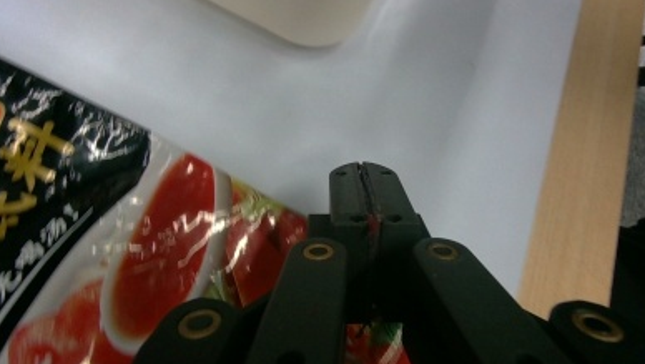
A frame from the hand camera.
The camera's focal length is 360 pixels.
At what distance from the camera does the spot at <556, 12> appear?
About 18 centimetres

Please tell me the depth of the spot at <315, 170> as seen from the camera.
About 14 centimetres

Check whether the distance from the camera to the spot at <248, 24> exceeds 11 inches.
Nope

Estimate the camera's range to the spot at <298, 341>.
About 5 centimetres

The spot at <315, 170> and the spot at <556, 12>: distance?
About 16 centimetres

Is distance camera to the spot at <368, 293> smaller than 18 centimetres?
Yep

